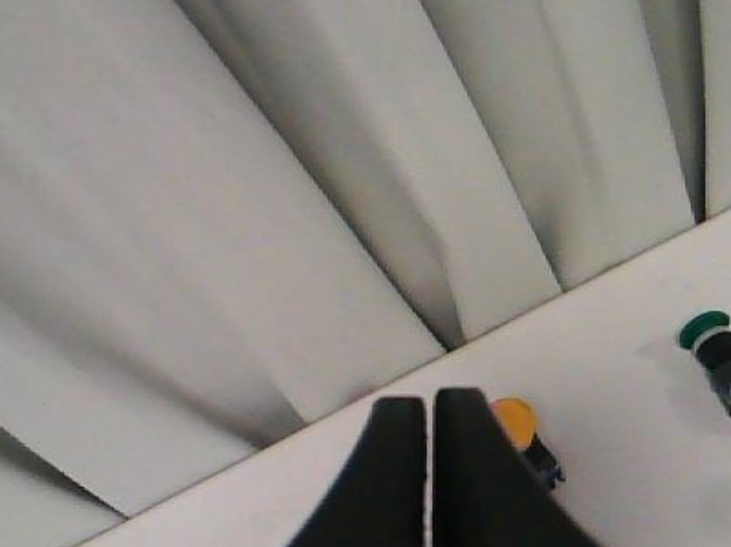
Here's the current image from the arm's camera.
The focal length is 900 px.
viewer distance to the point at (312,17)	0.443 m
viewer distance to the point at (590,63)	0.524 m
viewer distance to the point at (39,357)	0.587 m
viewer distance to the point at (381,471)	0.095 m
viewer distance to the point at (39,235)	0.551 m
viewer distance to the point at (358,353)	0.691 m
